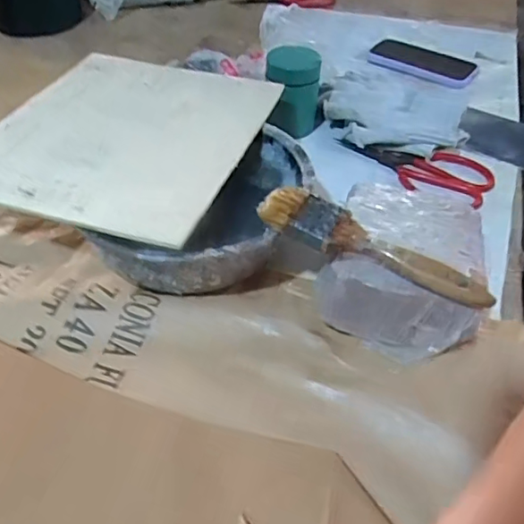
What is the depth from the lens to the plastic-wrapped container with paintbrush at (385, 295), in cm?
47.0
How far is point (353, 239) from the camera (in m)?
0.41
